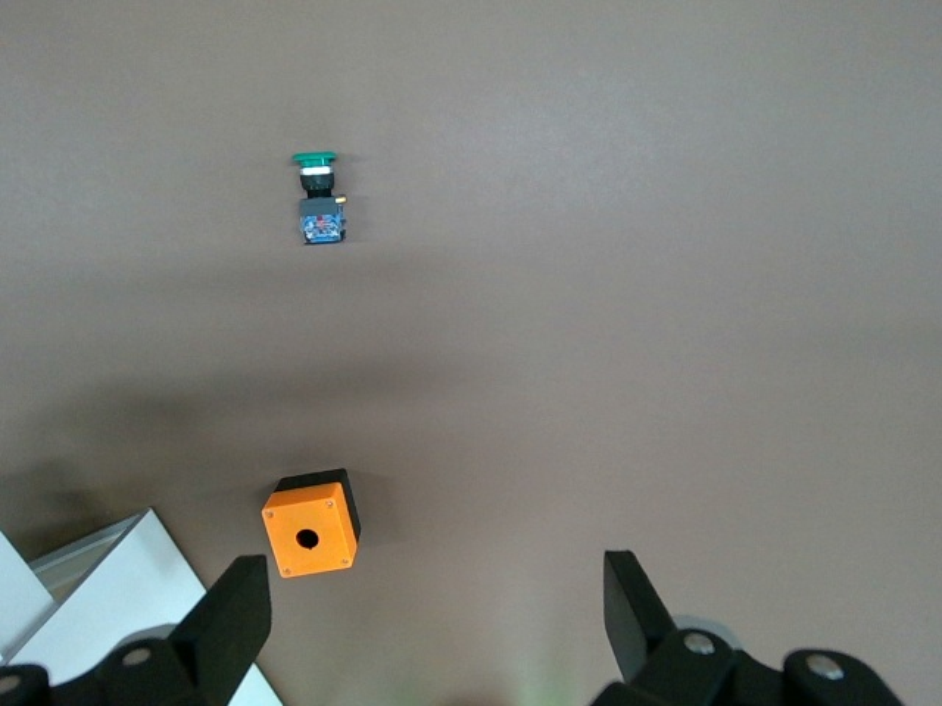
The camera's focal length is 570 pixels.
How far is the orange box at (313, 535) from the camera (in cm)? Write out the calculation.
True span ≈ 9.6 cm
Edges: (302, 476), (320, 571)
Span in pixels = √((320 − 302)² + (571 − 476)²) = 97 px
Distance from the camera = focal length × true span / span in pixels = 570 × 9.6 / 97 = 56.4 cm
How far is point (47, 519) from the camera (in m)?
0.598
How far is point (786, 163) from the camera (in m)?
0.532
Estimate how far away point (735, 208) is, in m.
0.541
